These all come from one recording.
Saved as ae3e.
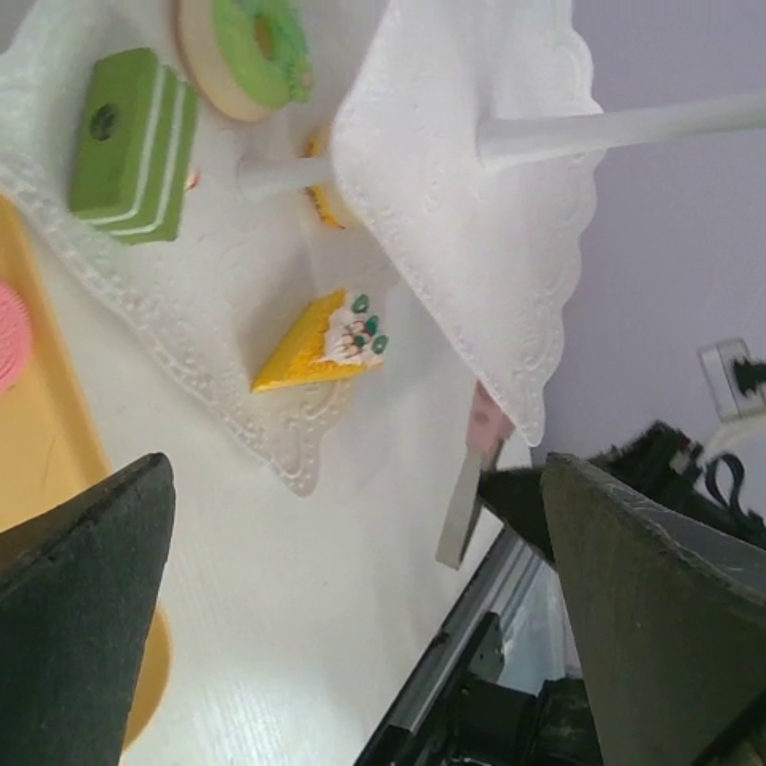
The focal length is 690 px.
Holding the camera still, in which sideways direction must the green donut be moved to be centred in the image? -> right
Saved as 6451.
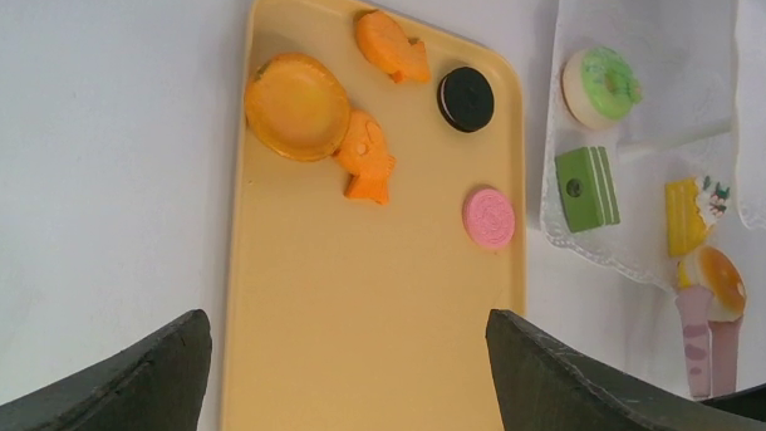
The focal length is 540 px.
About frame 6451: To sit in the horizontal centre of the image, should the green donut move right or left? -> left
